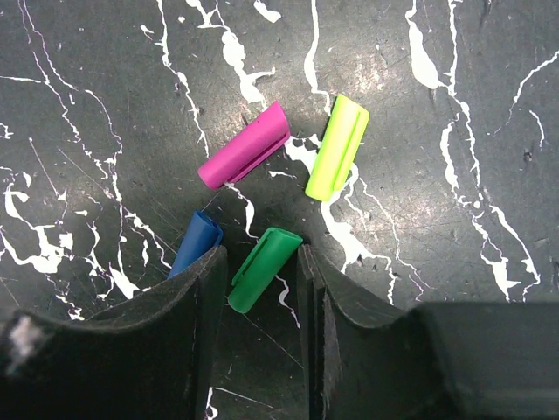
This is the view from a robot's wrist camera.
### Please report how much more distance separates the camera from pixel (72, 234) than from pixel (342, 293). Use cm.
6.2 cm

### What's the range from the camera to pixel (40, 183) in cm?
14.7 cm

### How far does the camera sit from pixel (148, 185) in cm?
14.7 cm

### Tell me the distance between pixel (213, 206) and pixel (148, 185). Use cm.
2.9 cm

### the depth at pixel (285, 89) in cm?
13.8 cm

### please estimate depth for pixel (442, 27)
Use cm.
13.2 cm

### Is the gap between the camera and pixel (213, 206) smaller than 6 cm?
no

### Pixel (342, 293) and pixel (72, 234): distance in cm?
12.5 cm

